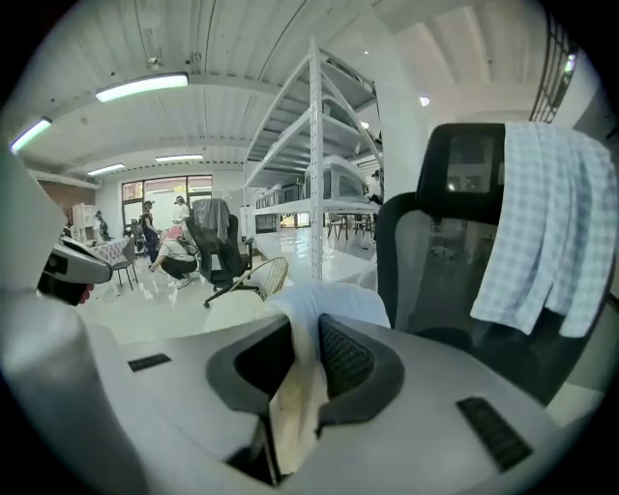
Would you say pixel (411, 239) lies more than 500 mm from where the camera is? Format: JSON

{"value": false}

Say the depth of pixel (383, 243). Report lengths in millimeters. A rough figure will do. Format: JSON

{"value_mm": 286}

Depth ordering question: pixel (217, 316) in front of pixel (292, 167) relative to the camera? Format: JSON

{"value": true}

What's the 3D distance pixel (278, 194) to pixel (315, 158) (millimeters)? A rough figure will do. Format: JSON

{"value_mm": 832}

How far away does pixel (315, 158) sit from the point where this was shot (millimeters)? A rough figure will do. Format: JSON

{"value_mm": 520}

How far is pixel (278, 194) from where the picture was taken (millimeters)? A rough figure will do. Format: JSON

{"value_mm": 1282}

Could you estimate how far pixel (187, 222) is from the camera (millimeters)? A rough figure will do. Format: JSON

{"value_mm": 1079}

